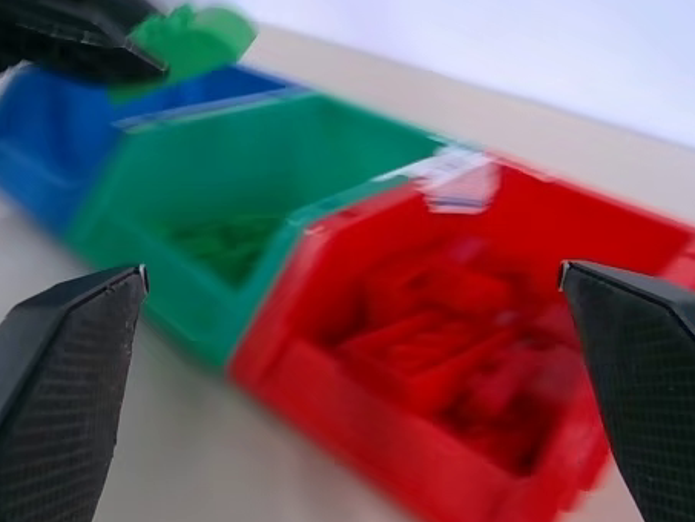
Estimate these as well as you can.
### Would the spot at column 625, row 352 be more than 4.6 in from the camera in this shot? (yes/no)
no

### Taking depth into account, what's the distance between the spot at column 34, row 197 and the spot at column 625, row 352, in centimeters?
29.2 cm

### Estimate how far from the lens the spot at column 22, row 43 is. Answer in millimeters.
233 mm

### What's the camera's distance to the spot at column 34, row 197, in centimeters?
29.7 cm

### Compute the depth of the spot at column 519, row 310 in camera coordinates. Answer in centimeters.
25.6 cm

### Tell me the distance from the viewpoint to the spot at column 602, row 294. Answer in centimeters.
9.0 cm

